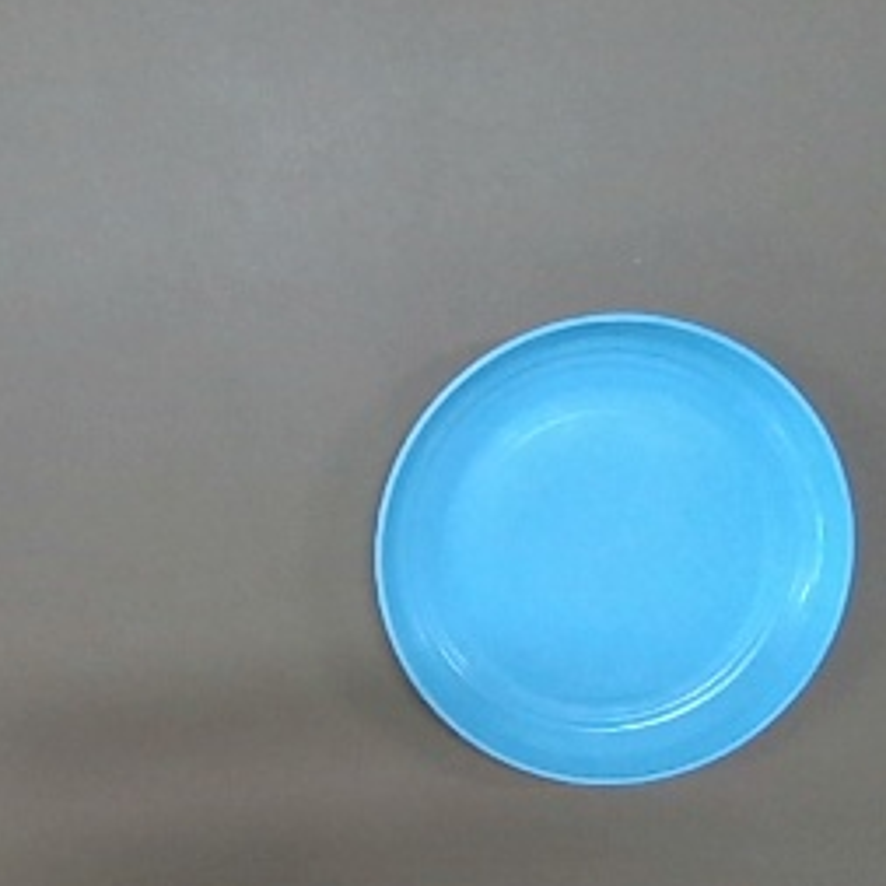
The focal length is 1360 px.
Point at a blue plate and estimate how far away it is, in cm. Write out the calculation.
Pixel: (614, 520)
Edge pixels: (376, 549), (852, 549)
Size in pixels = 852 - 376 = 476 px
Physical size ≈ 19.6 cm
Distance from the camera = focal length × physical size / size in pixels = 1360 × 19.6 / 476 = 56.0 cm
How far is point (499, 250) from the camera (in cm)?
56.6
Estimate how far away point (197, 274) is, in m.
0.569
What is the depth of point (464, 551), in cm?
57.6
